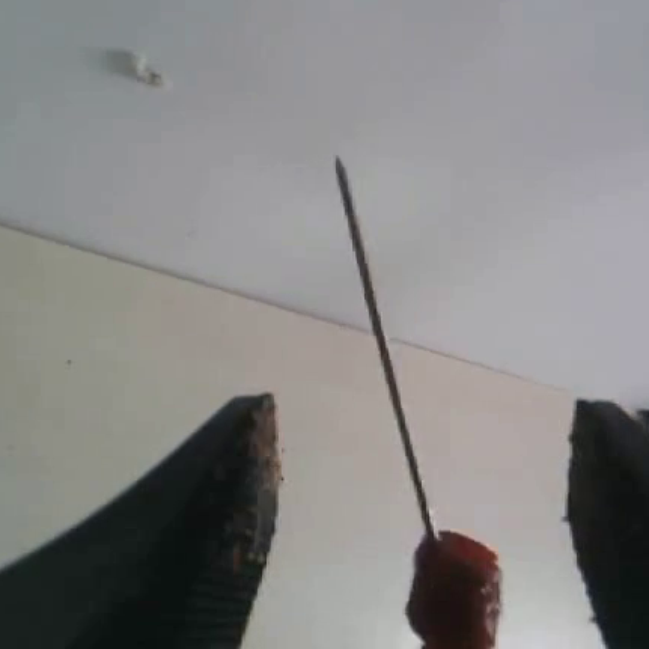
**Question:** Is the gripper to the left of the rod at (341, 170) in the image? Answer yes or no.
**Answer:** No.

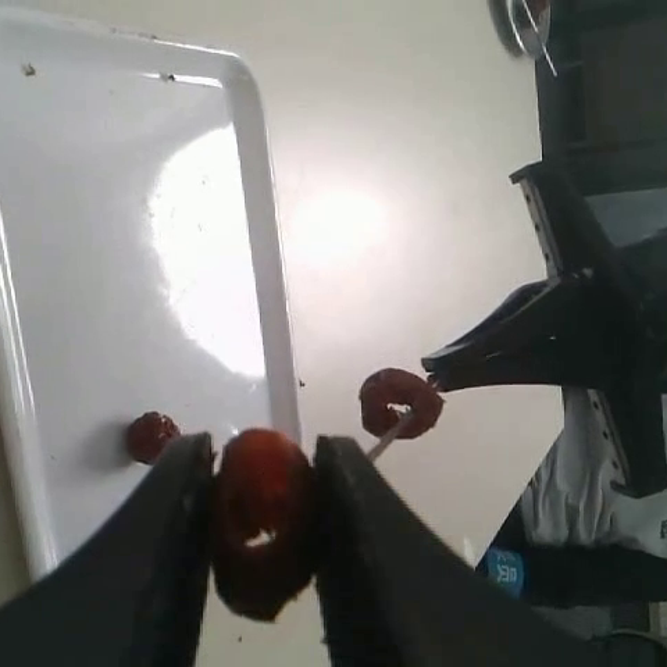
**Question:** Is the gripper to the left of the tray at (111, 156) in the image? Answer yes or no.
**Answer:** No.

